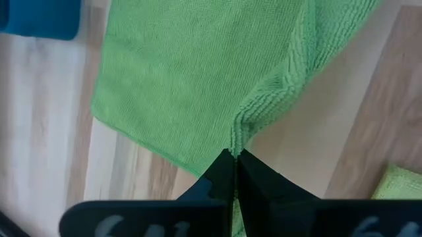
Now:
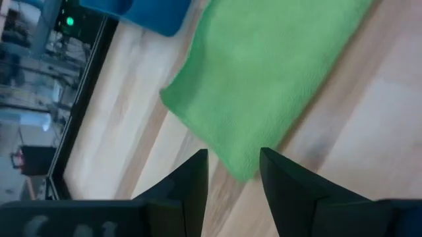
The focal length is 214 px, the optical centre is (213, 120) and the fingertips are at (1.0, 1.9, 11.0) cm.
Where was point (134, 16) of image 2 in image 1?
[18, 29]
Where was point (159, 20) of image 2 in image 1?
[51, 27]
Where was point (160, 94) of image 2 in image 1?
[79, 101]
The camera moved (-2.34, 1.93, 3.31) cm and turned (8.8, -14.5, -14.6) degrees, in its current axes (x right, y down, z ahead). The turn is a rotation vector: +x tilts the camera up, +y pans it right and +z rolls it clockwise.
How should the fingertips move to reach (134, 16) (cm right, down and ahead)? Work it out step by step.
In image 1: (18, 29)
Lens distortion: small
Corrected for the turn = (18, 29) rotated by (-8.8, 14.5, 14.6) degrees = (125, 46)
Shift in y = 46 - 16 = 30 px
Pixels from centre = 46 - 120 = -74 px
Depth = (focal length · move down - pixels from centre · move ahead) / shift = (214 · 1.93 - (-74) · 3.31) / 30 = (413.02 - (-244.94)) / 30 = 657.96 / 30 = 21.9 cm
Right of the camera ≈ -8.1 cm
Down from the camera ≈ -10.8 cm
From the fingertips = (right, down, depth) - fingertips = (-8.1, -10.8, 21.9) - (1.0, 1.9, 11.0) = (-9.1, -12.7, 10.9) cm
Between the fingers? no
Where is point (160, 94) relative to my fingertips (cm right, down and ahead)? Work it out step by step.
In image 1: (79, 101)
Lens distortion: small
Corrected for the turn = (79, 101) rotated by (-8.8, 14.5, 14.6) degrees = (150, 111)
Shift in y = 111 - 94 = 17 px
Pixels from centre = 111 - 120 = -9 px
Depth = (focal length · move down - pixels from centre · move ahead) / shift = (214 · 1.93 - (-9) · 3.31) / 17 = (413.02 - (-29.79)) / 17 = 442.81 / 17 = 26.0 cm
Right of the camera = (x - centre x) · depth / focal length = (160 - 213) · 26.0 / 214 = -6.4 cm
Down from the camera = (y - centre y) · depth / focal length = (94 - 120) · 26.0 / 214 = -3.2 cm
From the fingertips = (right, down, depth) - fingertips = (-6.4, -3.2, 26.0) - (1.0, 1.9, 11.0) = (-7.4, -5.1, 15.0) cm
Between the fingers? no
